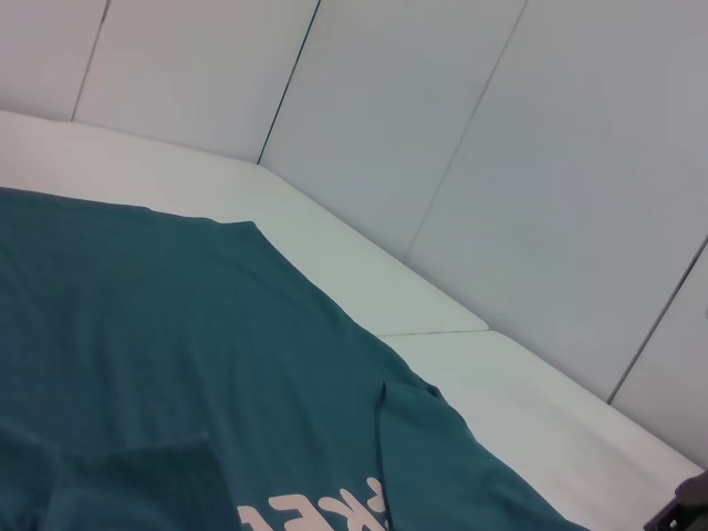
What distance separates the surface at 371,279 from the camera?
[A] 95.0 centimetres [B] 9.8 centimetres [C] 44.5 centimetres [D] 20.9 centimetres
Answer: [A]
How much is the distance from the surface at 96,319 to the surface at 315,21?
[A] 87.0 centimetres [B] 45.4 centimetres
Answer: [A]
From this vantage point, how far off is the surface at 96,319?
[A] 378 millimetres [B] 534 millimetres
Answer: [B]
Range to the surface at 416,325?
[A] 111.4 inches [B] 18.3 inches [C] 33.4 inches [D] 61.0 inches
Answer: [C]
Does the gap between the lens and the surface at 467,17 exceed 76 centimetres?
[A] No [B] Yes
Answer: [B]
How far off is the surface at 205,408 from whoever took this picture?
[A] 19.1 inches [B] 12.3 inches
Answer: [A]
